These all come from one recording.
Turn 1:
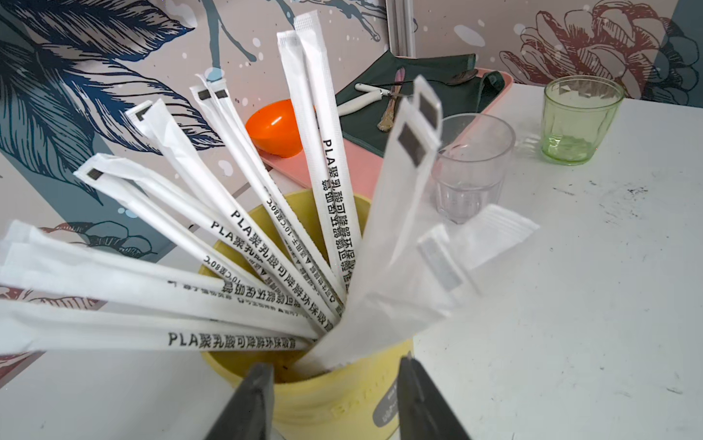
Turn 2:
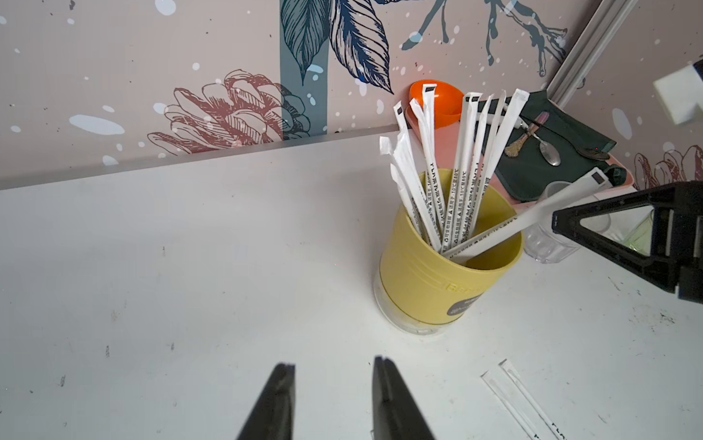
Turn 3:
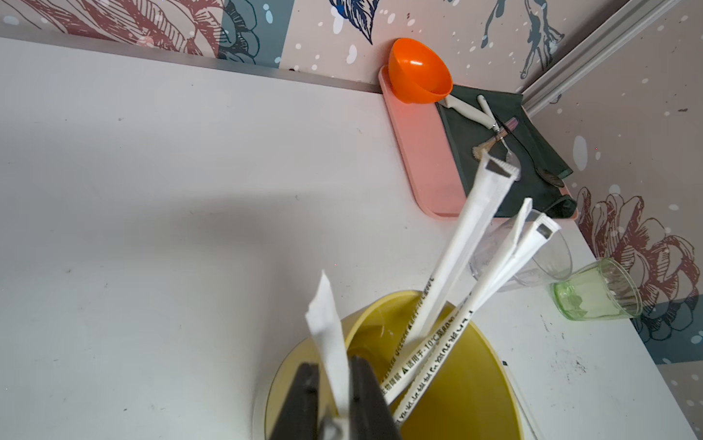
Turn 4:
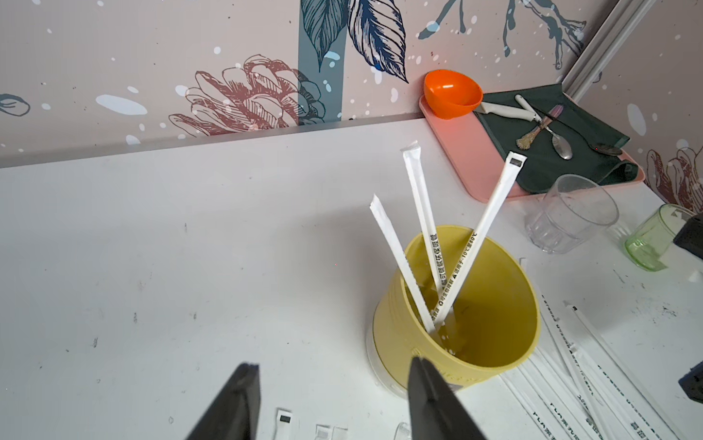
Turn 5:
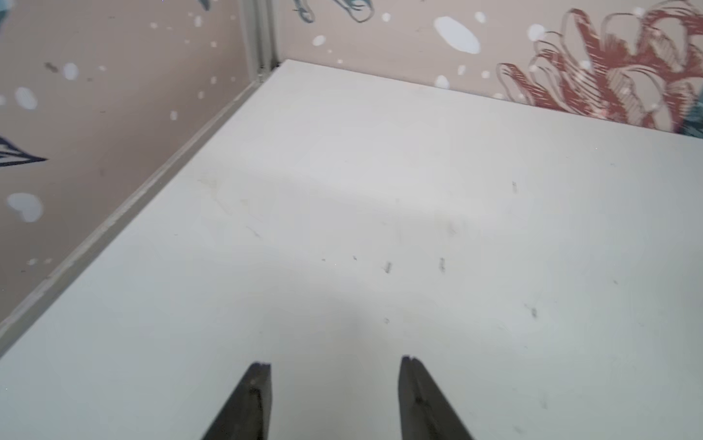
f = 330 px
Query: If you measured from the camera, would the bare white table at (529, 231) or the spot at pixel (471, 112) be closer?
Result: The bare white table at (529, 231)
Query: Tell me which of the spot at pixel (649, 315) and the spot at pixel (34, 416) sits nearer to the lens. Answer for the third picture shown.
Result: The spot at pixel (34, 416)
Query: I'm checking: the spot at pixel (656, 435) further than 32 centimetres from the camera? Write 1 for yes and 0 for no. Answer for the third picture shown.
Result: 1
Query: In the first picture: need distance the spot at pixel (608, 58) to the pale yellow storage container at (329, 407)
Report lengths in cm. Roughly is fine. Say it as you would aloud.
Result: Sixty-four centimetres
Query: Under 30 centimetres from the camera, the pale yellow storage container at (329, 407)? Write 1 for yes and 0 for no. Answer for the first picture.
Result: 1
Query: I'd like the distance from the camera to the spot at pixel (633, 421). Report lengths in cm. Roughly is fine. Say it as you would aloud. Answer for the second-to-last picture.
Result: Forty centimetres
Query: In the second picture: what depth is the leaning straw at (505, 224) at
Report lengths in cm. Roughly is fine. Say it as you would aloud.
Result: Thirty-one centimetres
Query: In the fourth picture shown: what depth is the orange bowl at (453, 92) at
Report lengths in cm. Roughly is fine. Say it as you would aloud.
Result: Sixty-six centimetres
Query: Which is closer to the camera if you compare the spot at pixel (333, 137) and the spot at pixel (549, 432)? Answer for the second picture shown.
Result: The spot at pixel (549, 432)
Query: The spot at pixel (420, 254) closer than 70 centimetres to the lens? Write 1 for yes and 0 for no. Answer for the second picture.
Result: 1
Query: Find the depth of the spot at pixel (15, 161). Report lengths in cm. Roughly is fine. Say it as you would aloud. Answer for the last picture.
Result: Twenty-two centimetres
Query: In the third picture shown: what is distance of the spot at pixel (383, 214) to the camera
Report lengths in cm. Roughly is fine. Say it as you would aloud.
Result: Forty-two centimetres
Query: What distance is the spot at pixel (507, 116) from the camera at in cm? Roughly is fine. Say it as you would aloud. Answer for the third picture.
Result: Sixty-seven centimetres
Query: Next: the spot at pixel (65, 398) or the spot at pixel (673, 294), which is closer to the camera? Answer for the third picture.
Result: The spot at pixel (65, 398)
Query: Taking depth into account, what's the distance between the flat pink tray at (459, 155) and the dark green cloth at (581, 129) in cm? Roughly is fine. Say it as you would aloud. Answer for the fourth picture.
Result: Thirty-one centimetres
